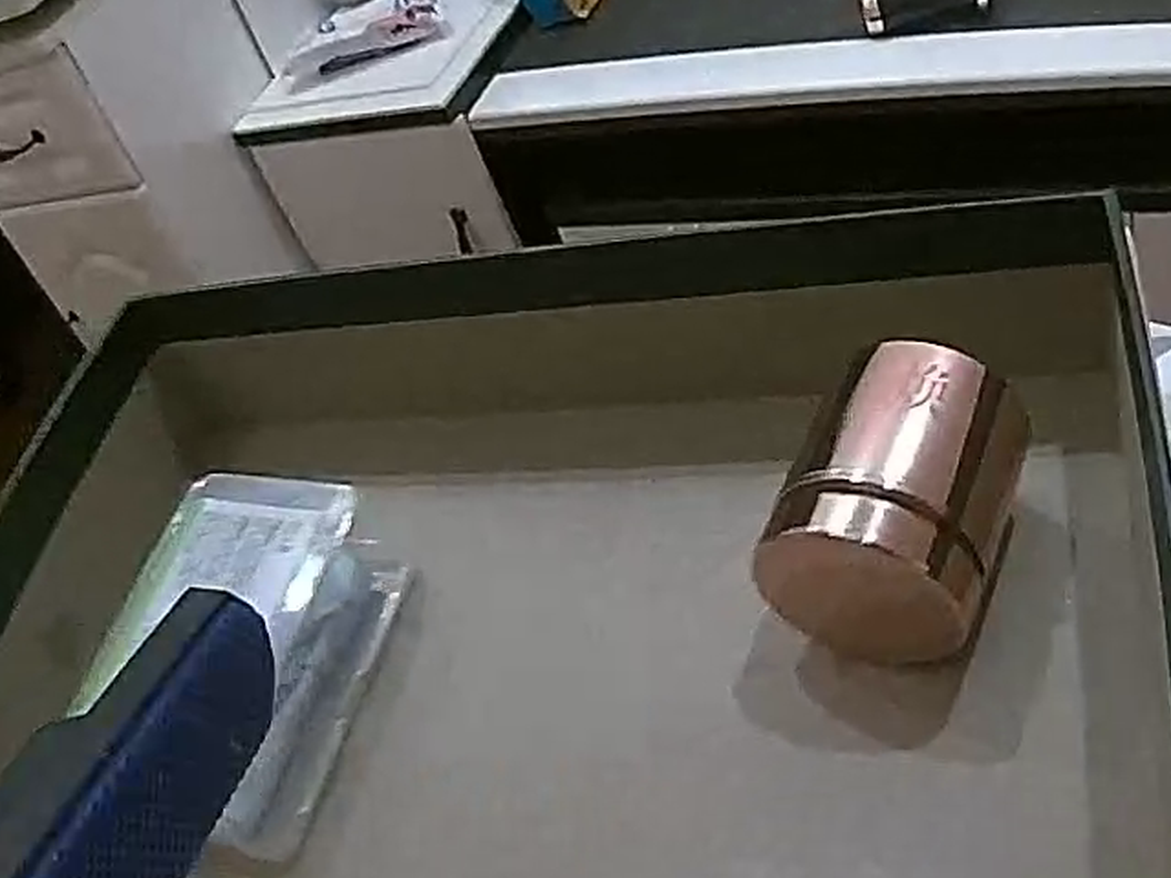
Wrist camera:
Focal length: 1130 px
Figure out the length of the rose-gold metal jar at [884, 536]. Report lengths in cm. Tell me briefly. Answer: Taking its longest dimension, the rose-gold metal jar at [884, 536] measures about 6.5 centimeters.
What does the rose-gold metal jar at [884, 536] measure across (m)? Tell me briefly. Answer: To fit around the rose-gold metal jar at [884, 536], the fingers should spread 0.044 meters.
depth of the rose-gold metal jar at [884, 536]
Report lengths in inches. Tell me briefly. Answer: The rose-gold metal jar at [884, 536] appears at a camera distance of 7.9 inches.
